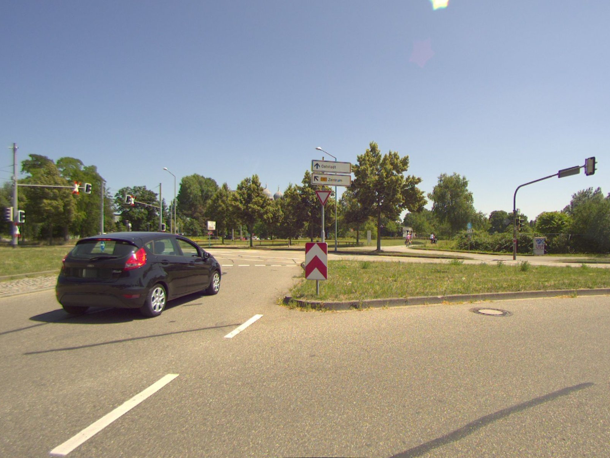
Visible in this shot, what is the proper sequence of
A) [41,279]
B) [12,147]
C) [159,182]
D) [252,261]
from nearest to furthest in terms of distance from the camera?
1. [41,279]
2. [252,261]
3. [12,147]
4. [159,182]

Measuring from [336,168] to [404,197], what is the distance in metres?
18.6

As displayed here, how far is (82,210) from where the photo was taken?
6056 cm

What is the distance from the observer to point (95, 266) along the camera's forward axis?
5.86 m

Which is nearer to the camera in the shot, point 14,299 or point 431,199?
point 14,299

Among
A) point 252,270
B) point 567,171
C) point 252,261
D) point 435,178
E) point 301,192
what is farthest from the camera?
point 435,178

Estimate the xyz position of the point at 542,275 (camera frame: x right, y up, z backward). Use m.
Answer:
(6.99, -1.31, -10.67)

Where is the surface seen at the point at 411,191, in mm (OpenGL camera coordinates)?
(10193, 3480, -35203)

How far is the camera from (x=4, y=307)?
23.4ft

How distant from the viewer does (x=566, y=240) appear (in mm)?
33375

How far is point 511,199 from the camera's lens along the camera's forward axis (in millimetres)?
27716

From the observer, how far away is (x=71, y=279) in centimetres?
583

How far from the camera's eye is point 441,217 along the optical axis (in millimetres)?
62296

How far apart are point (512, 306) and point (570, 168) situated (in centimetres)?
1943

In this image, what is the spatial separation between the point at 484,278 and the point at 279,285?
552 cm

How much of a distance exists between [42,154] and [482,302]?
70.2m

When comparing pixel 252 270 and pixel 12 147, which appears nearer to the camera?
pixel 252 270

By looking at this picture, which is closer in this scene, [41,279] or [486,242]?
[41,279]

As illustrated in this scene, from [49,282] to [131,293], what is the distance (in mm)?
1133

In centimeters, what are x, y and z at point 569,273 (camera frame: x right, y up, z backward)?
(820, -131, -1120)

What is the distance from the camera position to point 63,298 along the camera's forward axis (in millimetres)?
5728

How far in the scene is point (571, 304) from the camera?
754cm

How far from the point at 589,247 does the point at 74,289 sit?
1569 inches
